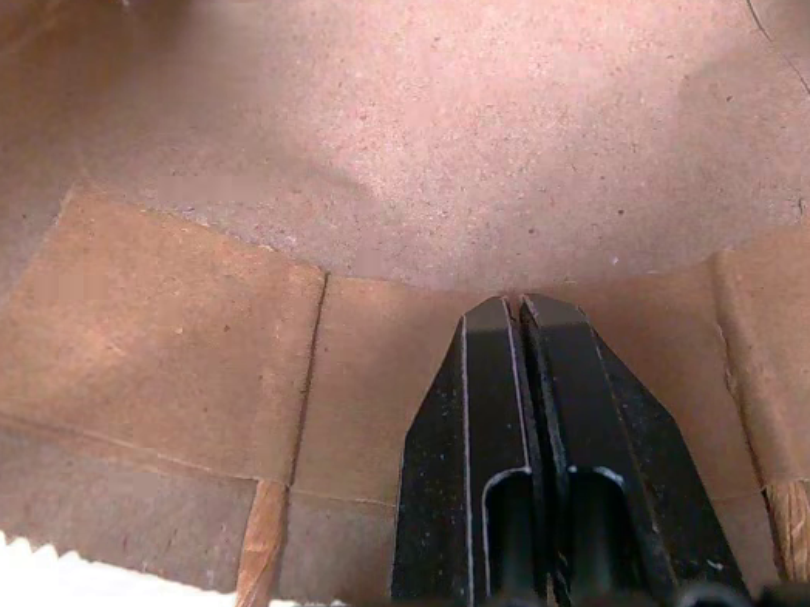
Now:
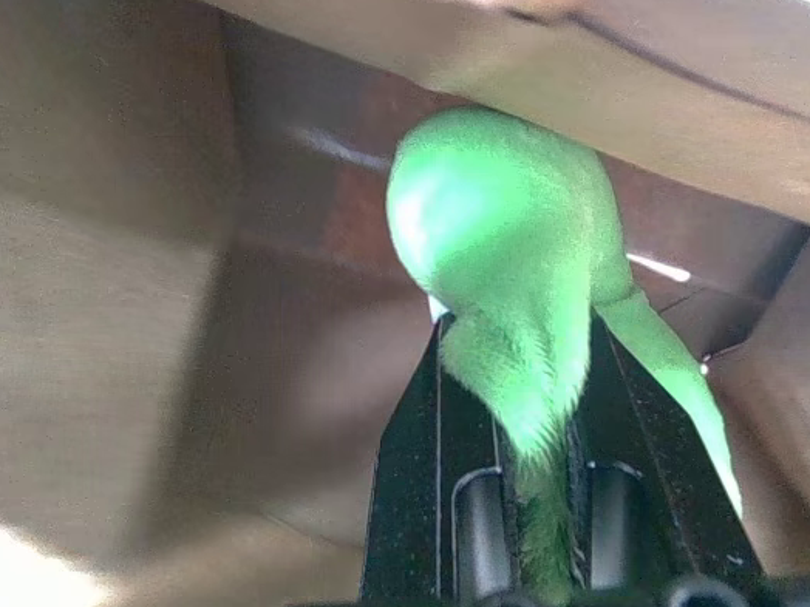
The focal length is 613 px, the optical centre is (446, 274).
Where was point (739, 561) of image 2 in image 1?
on the gripper
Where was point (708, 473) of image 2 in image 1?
on the gripper
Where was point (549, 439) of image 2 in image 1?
moved
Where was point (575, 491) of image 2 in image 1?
on the gripper
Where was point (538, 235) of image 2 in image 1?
moved
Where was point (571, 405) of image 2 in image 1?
moved
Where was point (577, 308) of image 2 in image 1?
moved
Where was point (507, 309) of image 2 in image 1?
moved
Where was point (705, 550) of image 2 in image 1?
on the gripper
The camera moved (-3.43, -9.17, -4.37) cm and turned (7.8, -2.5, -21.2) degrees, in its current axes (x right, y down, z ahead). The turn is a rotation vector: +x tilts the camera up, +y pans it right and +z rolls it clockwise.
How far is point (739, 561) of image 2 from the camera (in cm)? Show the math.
Match in image 1: it moves with the camera, so can't triangulate
Estimated depth: about 5.8 cm
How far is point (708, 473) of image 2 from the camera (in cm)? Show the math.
Match in image 1: it moves with the camera, so can't triangulate
Estimated depth: about 6.6 cm
